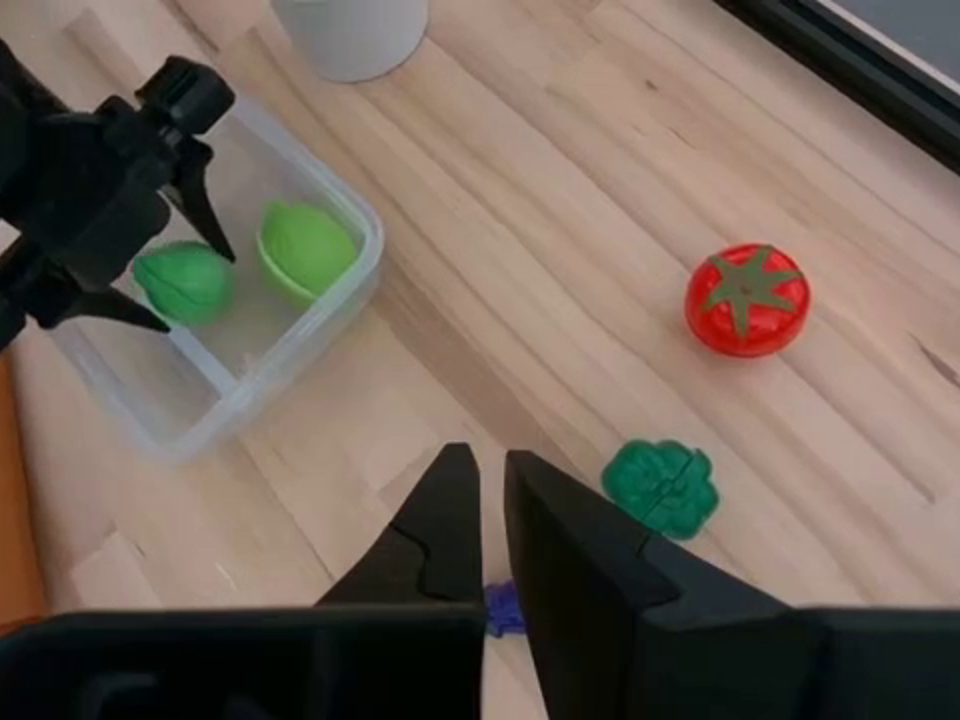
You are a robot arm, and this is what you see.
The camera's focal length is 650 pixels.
<question>To put the dark green toy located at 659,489 at the red tomato located at 749,297, which way in the frame must it move? Answer with up or down.</question>
<answer>up</answer>
<question>Hey, the gripper's getting a bit close to the red tomato located at 749,297 — which way should it scoot sideways to back off?</question>
<answer>left</answer>
<question>Answer left or right: which side of the dark green toy is the hand on in the photo?</question>
<answer>left</answer>
